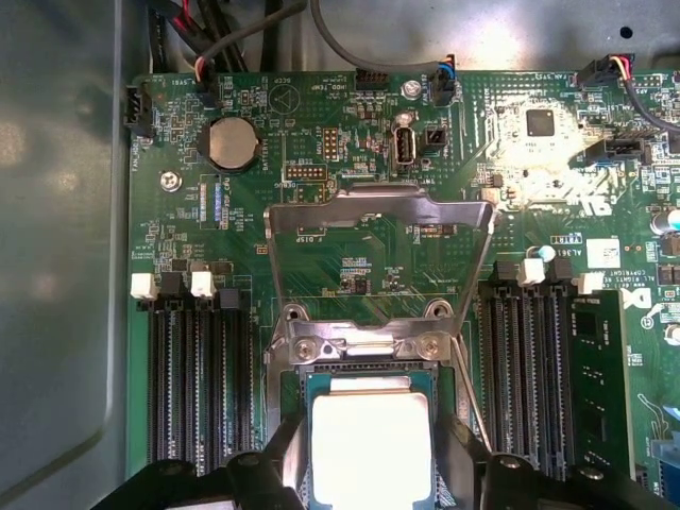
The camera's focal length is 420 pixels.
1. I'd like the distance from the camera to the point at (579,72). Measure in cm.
16.9 cm
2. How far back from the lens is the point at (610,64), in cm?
15.5 cm
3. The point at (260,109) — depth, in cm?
16.7 cm
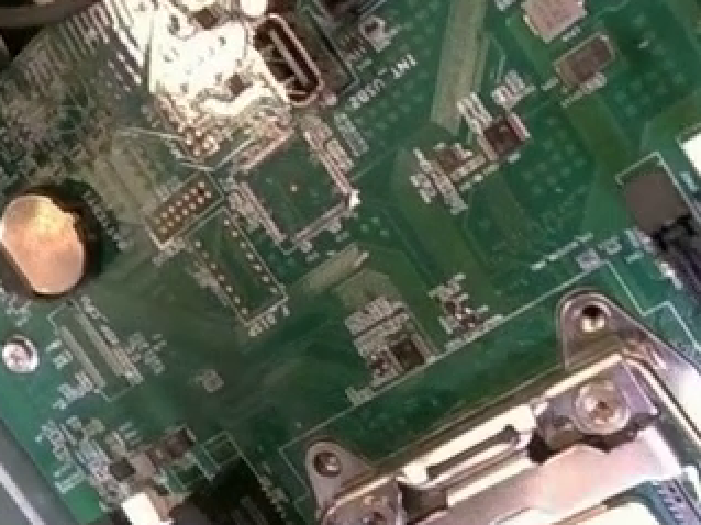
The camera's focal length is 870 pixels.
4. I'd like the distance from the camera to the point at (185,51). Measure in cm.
15.5 cm
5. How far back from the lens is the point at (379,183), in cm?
15.1 cm
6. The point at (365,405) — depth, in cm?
16.2 cm
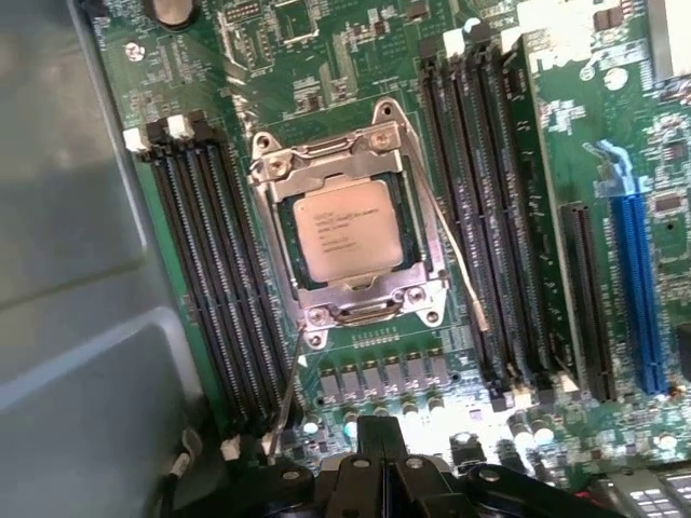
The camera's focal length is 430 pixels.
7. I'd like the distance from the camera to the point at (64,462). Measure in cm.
13.3 cm
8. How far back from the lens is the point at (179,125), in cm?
17.6 cm
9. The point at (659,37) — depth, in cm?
16.5 cm
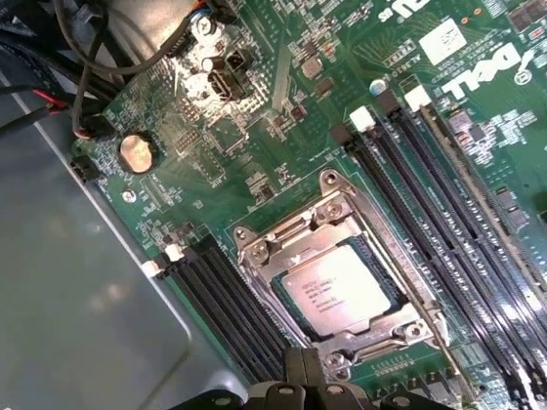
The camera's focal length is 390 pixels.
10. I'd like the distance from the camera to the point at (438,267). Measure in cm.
17.2 cm
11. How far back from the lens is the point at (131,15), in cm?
20.2 cm
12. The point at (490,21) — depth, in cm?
14.1 cm
